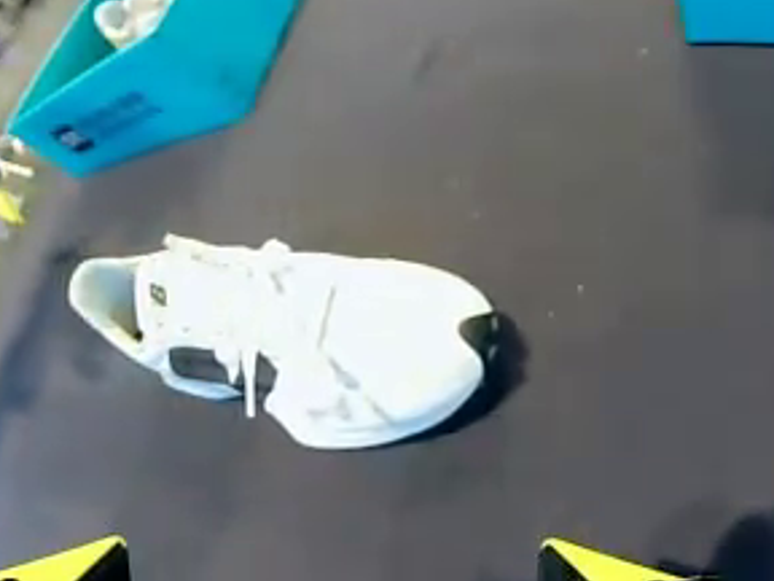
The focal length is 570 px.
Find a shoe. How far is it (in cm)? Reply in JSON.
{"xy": [361, 353], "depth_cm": 28.2}
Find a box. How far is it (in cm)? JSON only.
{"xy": [103, 106], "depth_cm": 55.4}
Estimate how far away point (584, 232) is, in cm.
30.1
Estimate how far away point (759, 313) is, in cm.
22.9
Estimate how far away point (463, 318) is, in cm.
26.6
